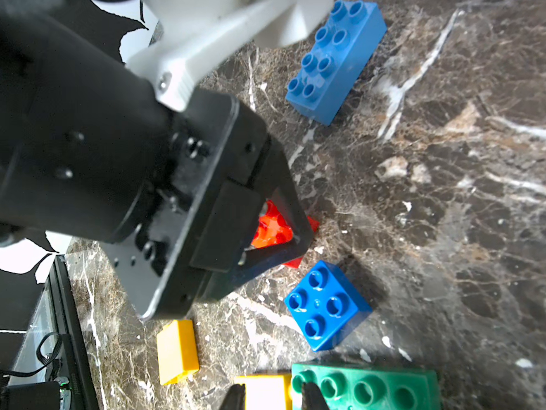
If this photo were flipped top-to-bottom, which side of the blue brick at (349, 38) would the yellow brick at (178, 362) be on: right or left?
left
To make the blue brick at (349, 38) bump the yellow brick at (178, 362) by a sideways shove, should the shove go leftward or rightward, as the camera sees it?
leftward
